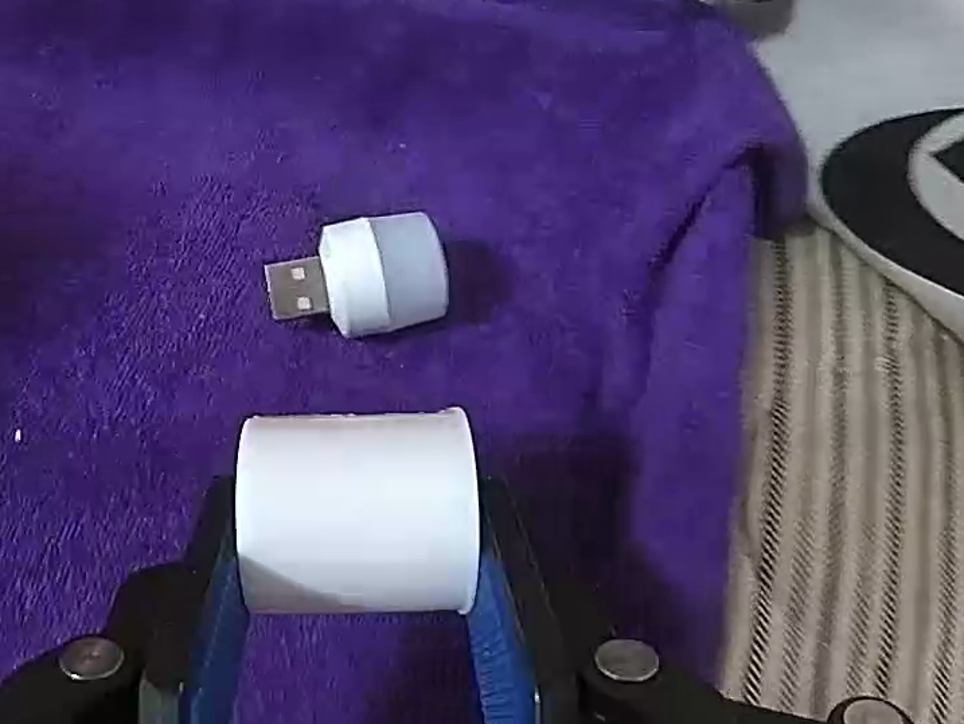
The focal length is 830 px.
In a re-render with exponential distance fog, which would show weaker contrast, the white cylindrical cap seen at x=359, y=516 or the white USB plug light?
the white USB plug light
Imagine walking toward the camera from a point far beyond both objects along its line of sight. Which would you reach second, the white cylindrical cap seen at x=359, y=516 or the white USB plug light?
the white cylindrical cap
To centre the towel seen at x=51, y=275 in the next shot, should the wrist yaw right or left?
left
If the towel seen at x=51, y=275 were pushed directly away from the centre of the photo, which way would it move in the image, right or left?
left
